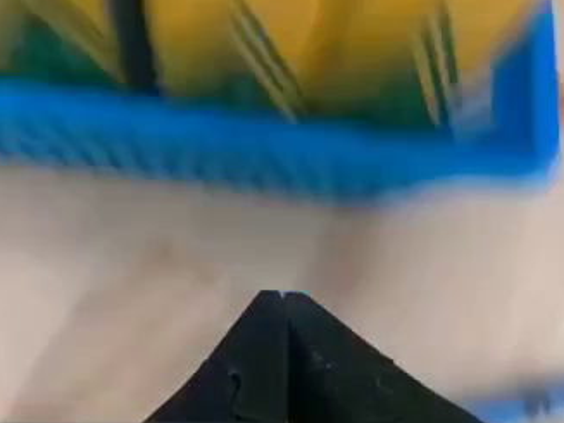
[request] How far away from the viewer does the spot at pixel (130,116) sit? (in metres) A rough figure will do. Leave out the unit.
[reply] 0.11
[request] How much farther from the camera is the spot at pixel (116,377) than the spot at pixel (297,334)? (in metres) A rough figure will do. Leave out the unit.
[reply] 0.05
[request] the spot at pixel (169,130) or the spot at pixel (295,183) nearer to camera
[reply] spot at pixel (169,130)
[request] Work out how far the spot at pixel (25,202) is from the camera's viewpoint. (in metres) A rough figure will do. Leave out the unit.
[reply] 0.15
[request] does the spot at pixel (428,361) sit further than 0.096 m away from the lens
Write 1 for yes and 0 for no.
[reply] 1
